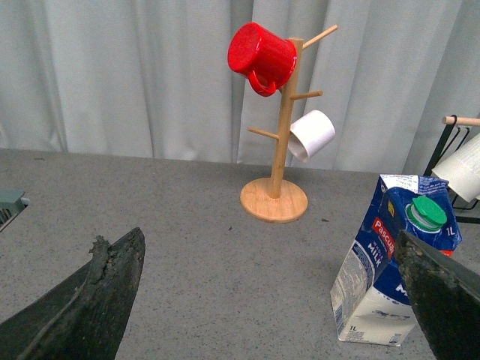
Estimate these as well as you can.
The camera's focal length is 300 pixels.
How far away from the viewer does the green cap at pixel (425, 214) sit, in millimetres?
about 257 millimetres
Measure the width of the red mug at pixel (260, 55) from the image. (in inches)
about 3.6 inches
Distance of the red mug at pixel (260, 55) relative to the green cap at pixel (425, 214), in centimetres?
about 26.0 centimetres
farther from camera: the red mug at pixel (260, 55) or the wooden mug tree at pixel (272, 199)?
the wooden mug tree
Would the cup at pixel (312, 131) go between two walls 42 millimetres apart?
no
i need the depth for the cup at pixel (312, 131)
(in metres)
about 0.500 metres
